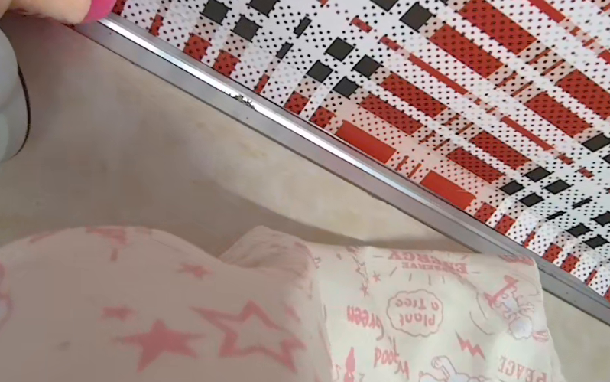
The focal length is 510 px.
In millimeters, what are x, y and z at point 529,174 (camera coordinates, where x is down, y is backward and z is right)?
(-18, -556, 240)

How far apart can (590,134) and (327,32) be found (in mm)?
270

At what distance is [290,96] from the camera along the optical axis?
513 millimetres

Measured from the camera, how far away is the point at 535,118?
0.49 m

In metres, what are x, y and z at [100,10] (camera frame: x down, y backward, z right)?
(-0.129, -0.381, -0.155)

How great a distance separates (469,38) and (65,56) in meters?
0.33

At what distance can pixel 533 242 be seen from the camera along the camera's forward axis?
63.6cm

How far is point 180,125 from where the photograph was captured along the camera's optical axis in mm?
413

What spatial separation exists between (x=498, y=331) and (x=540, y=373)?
0.152 feet

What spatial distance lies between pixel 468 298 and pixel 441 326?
38 mm

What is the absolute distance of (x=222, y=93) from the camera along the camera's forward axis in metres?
0.47

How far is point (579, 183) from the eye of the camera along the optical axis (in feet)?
1.82

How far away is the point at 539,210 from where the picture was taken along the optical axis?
1.979ft

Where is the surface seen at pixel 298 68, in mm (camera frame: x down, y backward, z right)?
(-110, -486, -6)

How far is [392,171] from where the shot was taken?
0.57 meters

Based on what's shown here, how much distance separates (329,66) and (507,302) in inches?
9.85

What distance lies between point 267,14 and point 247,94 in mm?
79

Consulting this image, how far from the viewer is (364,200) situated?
19.23 inches
